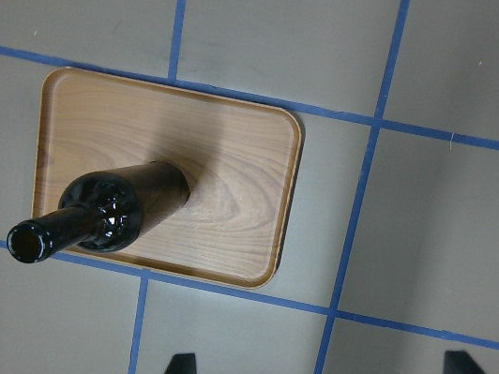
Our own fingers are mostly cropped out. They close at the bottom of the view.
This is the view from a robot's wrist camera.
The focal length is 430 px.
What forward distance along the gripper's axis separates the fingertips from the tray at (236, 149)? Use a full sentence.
The gripper's remaining advance to be level with the tray at (236, 149) is 36.2 cm.

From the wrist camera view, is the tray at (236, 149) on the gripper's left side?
yes

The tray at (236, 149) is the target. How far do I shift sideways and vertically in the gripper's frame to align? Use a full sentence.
The sideways and vertical offset from the gripper's axis to the tray at (236, 149) is 6.8 cm to the left and 9.1 cm up.

